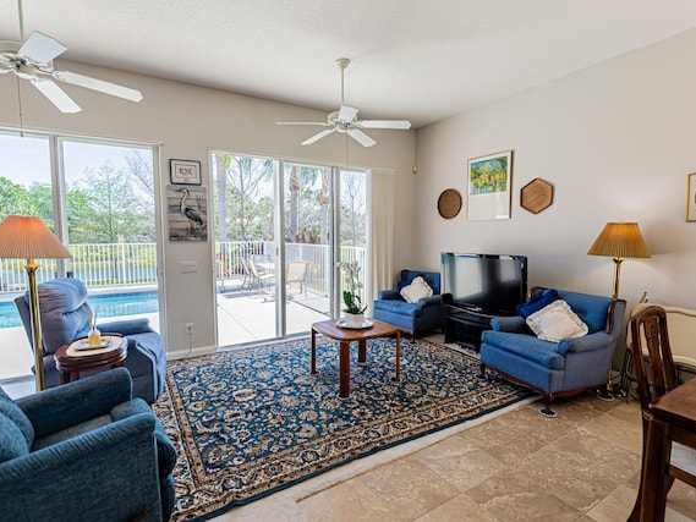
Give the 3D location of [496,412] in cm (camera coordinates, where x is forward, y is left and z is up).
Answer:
(274, -113, -116)

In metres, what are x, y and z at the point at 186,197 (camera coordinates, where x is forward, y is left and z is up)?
(3.65, 1.73, 0.68)

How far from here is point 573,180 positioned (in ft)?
11.8

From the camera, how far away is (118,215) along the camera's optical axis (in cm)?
346

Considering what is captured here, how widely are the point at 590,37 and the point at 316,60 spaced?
2.23 meters

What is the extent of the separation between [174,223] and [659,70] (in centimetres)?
458

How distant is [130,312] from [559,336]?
4.14 m

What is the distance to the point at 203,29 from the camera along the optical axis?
103 inches

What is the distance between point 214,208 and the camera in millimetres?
3915

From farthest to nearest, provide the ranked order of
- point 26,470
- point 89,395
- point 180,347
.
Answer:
1. point 180,347
2. point 89,395
3. point 26,470

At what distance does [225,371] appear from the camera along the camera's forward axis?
133 inches

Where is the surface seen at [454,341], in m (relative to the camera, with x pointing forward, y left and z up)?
(4.26, -1.27, -0.97)

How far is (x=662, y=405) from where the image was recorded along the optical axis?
1.31 meters

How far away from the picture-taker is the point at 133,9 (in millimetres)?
2355

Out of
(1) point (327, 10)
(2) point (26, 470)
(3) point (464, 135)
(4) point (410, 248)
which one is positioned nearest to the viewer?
(2) point (26, 470)

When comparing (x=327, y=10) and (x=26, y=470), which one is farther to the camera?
(x=327, y=10)

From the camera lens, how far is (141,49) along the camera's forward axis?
2.88 meters

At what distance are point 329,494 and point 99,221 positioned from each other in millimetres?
3259

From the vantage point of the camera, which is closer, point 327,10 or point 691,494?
point 691,494

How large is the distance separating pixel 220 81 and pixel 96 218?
186 cm

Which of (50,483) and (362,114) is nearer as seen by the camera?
(50,483)

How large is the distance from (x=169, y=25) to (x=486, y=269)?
370cm

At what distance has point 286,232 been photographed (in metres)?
4.39
